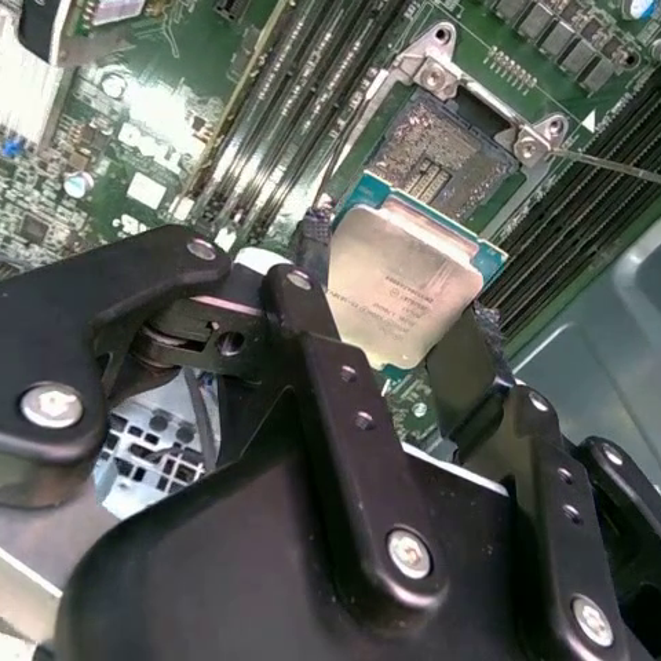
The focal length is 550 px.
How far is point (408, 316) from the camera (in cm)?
15.1
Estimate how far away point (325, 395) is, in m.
0.079
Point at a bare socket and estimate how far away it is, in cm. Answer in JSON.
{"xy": [449, 150], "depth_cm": 21.5}
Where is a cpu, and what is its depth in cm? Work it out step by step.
Location: (404, 282)
Opposite edges: (330, 240), (456, 319)
Size in the image = sqrt((456 - 330)^2 + (319 - 240)^2) = 149 px
Physical size: about 4.1 cm
Depth = focal length * physical size / size in the image = 550 * 4.1 / 149 = 15.1 cm
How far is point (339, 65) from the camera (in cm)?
19.9
